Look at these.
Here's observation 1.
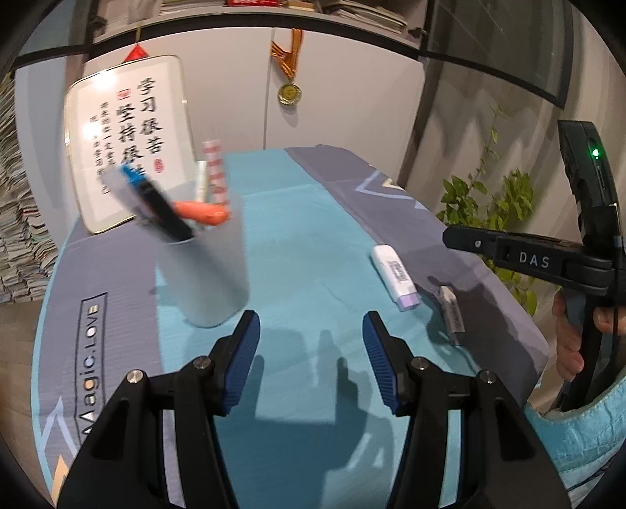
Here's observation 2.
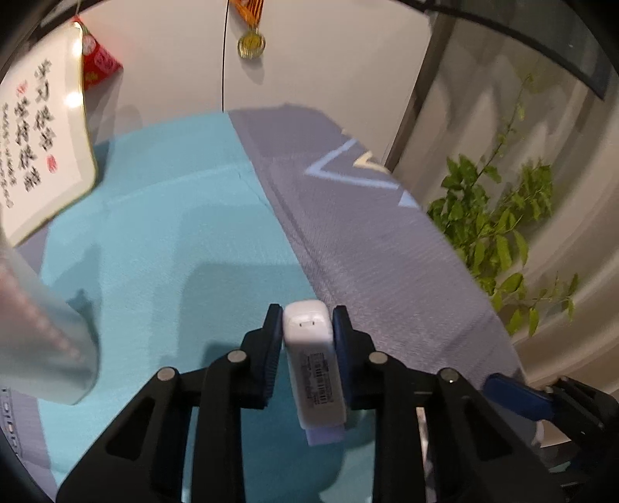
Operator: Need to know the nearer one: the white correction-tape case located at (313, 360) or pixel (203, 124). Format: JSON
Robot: {"value": "white correction-tape case located at (313, 360)"}
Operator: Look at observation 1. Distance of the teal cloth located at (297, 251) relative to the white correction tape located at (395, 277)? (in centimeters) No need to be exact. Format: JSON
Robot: {"value_cm": 11}
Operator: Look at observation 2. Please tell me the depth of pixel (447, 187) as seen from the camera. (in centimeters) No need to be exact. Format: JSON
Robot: {"value_cm": 41}
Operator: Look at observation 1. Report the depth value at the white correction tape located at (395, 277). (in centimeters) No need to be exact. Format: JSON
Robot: {"value_cm": 23}
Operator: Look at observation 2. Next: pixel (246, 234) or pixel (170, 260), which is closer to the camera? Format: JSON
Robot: {"value": "pixel (170, 260)"}
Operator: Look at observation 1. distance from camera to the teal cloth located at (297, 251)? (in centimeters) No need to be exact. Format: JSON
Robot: {"value_cm": 26}
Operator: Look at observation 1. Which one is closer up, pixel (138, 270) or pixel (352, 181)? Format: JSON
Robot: {"value": "pixel (138, 270)"}
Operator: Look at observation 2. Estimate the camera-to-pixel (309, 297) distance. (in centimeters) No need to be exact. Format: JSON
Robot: {"value_cm": 15}
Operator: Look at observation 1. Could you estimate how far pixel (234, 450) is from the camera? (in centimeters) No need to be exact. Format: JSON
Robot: {"value_cm": 11}
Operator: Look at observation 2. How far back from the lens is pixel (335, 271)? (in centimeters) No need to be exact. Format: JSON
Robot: {"value_cm": 17}
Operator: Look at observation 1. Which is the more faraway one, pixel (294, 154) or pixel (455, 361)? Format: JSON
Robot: {"value": "pixel (294, 154)"}
